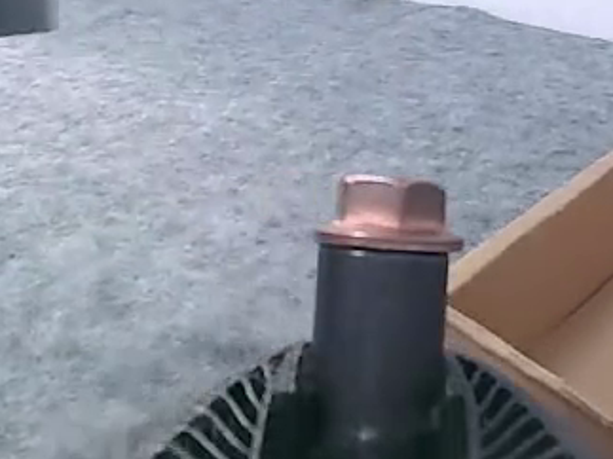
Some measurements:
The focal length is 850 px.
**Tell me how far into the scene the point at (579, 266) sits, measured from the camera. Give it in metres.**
approx. 0.233 m

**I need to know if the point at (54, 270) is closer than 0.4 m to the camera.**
yes

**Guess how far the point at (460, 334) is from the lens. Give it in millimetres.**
approx. 174 mm

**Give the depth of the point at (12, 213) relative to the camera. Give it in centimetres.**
approx. 32.0 cm

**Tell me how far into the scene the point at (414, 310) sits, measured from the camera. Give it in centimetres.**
approx. 11.0 cm

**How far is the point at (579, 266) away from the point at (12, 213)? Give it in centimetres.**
approx. 19.9 cm

